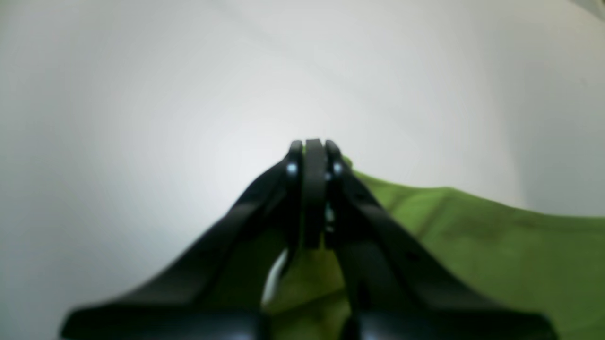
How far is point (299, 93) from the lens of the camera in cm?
23.7

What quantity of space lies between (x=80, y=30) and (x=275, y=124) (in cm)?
21.7

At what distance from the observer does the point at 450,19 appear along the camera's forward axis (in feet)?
0.996

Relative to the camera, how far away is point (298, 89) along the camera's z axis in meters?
0.239

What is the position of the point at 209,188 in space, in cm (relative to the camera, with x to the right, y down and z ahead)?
(-7.3, 1.2, 19.1)

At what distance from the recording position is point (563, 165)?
0.754 feet

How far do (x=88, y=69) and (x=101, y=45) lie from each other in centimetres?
3.1

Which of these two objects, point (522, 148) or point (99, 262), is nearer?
point (99, 262)

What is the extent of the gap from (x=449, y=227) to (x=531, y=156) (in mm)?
115

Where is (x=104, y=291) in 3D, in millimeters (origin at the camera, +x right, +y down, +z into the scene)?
(-126, 74, 157)

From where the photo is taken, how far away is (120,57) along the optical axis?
0.774ft

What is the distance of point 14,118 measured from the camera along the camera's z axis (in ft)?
0.658

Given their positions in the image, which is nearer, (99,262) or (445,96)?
(99,262)

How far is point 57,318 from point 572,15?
610 millimetres

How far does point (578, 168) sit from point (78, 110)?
43.9cm

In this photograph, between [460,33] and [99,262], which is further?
[460,33]

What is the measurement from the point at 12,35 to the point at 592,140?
563 mm

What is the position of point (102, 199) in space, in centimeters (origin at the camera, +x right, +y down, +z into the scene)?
(-14.6, 1.9, 18.1)

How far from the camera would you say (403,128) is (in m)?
0.231

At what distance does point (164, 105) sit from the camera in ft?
0.719

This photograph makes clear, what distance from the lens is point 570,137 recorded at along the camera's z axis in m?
0.244
